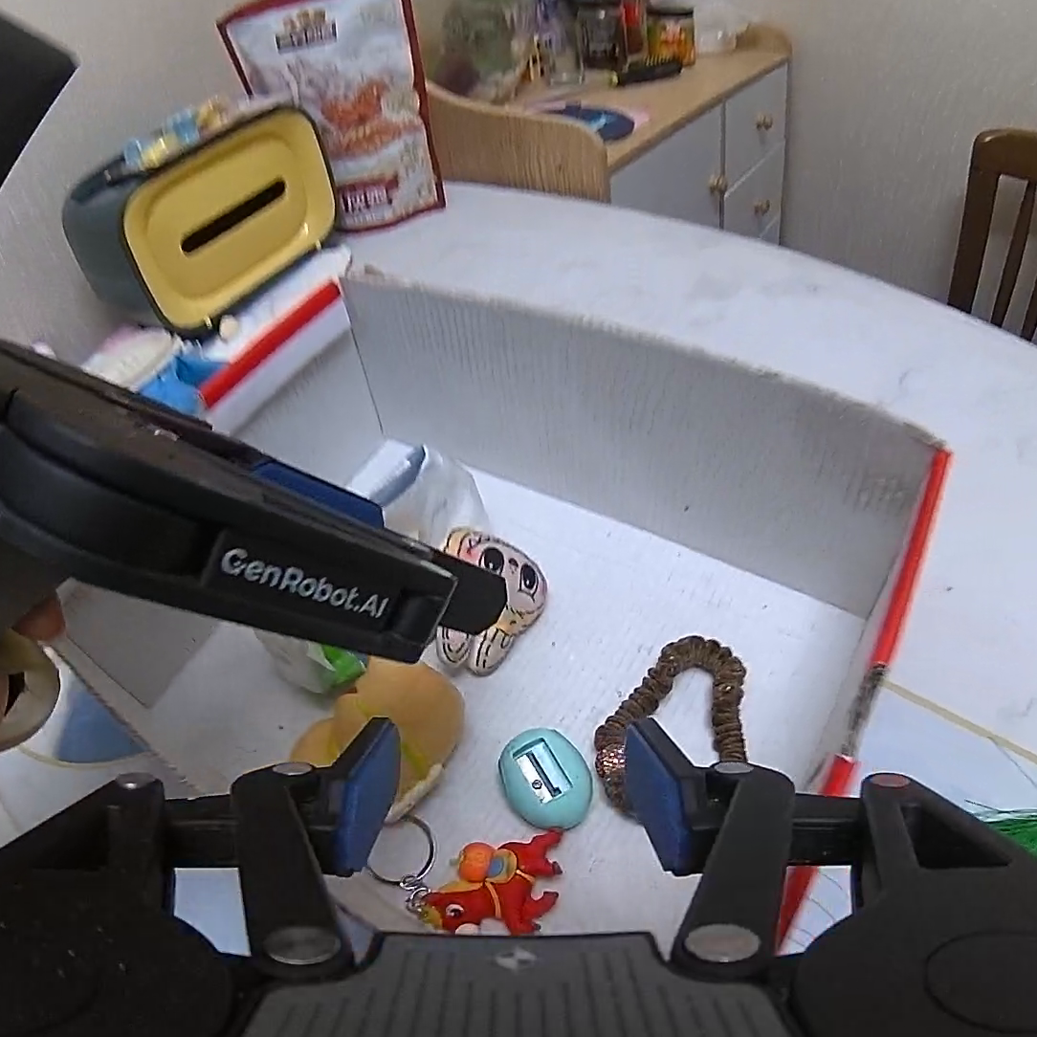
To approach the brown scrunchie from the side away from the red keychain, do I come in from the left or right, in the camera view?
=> Right.
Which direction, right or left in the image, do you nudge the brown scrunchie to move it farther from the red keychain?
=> Right.
